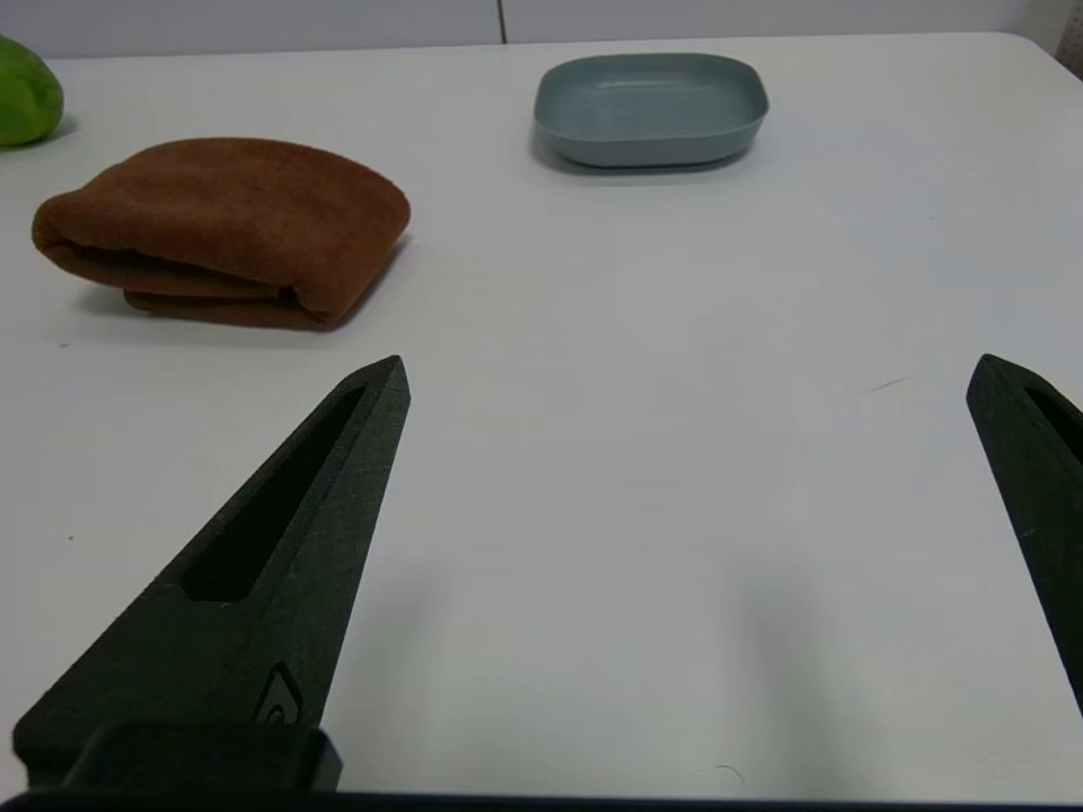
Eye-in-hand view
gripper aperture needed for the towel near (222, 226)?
about 0.084 metres
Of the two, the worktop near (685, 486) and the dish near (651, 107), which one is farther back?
the dish
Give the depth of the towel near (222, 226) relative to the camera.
about 0.285 metres
